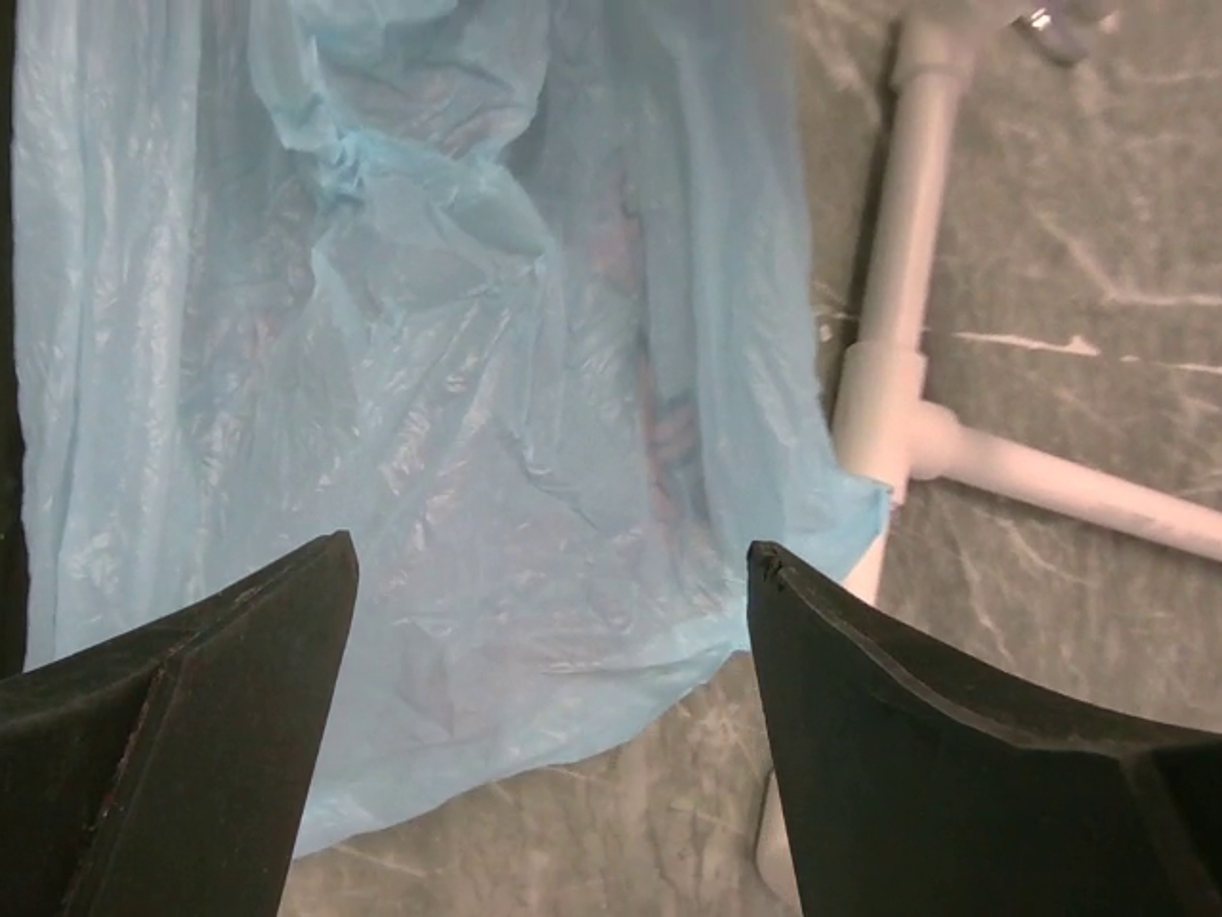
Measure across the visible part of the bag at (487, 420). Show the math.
True size ~ 22.9 cm
Edge pixels: (23, 428), (821, 415)
Size in the image = sqrt((821 - 23)**2 + (428 - 415)**2) = 798 px
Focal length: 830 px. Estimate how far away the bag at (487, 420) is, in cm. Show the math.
Distance = focal length * true size / size in the image = 830 * 22.9 / 798 = 23.8 cm
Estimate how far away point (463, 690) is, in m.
0.25
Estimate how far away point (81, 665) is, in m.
0.09
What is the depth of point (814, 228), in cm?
37.1
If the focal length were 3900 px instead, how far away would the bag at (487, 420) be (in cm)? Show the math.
Distance = focal length * true size / size in the image = 3900 * 22.9 / 798 = 111.9 cm
